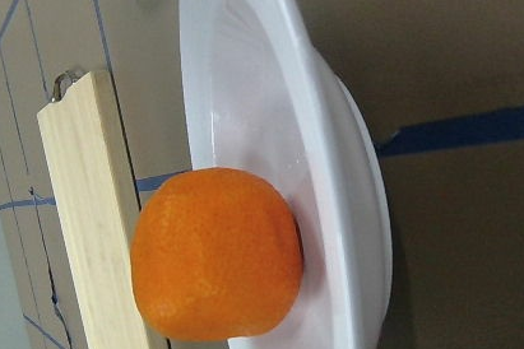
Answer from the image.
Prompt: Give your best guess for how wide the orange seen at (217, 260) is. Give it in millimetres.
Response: 61 mm

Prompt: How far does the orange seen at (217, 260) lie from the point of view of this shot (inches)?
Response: 7.8 in

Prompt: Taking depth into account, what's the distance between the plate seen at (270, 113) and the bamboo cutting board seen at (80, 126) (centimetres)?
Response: 32.4 cm

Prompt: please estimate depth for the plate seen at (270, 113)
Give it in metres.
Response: 0.235 m

